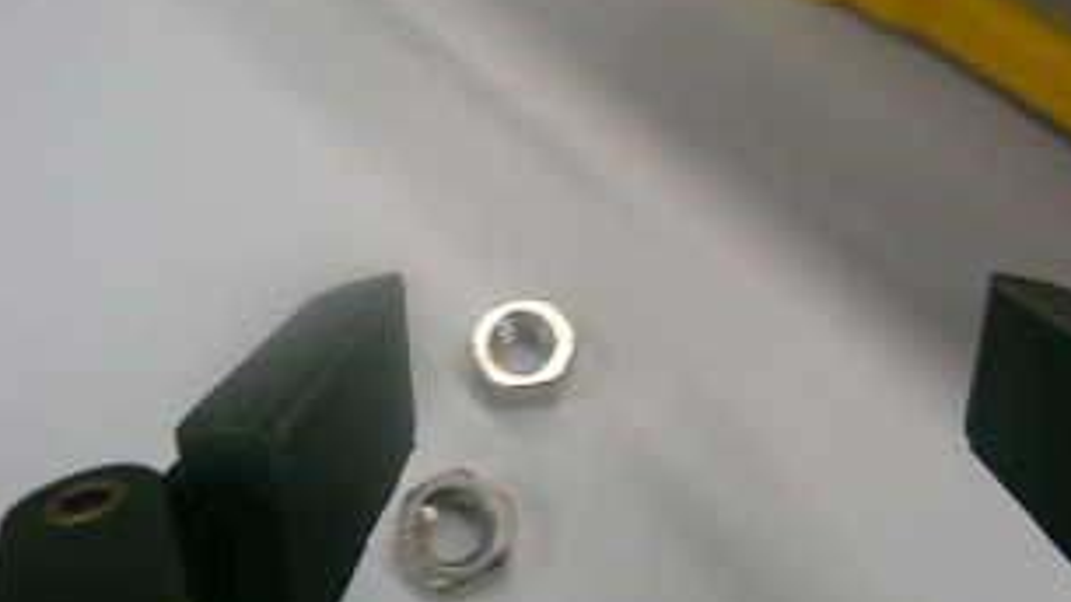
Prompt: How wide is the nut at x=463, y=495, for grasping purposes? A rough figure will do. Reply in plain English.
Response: I'd say 2 cm.

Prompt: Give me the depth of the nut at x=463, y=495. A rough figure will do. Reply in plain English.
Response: Roughly 15 cm from the viewpoint.

